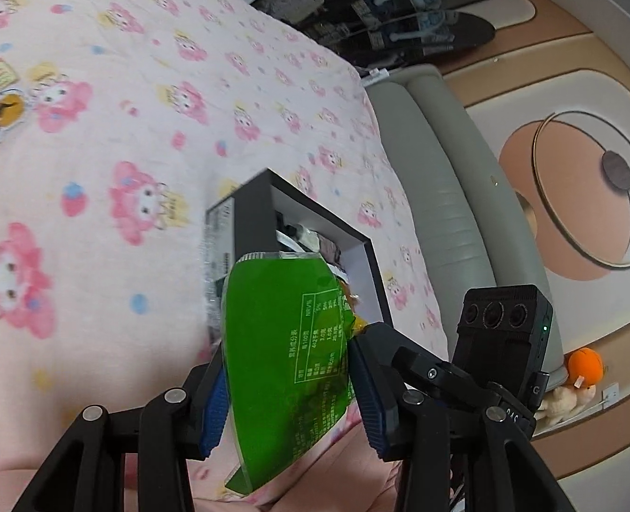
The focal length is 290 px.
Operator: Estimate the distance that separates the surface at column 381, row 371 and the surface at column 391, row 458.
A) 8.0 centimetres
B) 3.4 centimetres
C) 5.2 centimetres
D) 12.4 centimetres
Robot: B
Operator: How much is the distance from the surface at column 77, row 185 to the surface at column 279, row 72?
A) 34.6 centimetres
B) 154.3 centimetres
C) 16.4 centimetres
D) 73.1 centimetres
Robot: D
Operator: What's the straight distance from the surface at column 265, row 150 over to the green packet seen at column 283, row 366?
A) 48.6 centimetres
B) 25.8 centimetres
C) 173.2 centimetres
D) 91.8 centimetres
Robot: A
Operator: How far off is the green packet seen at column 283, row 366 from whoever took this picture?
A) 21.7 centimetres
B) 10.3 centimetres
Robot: B
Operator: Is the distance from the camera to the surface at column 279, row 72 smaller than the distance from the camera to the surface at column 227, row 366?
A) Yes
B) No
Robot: B
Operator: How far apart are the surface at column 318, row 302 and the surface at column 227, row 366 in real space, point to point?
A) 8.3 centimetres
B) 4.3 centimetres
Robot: B
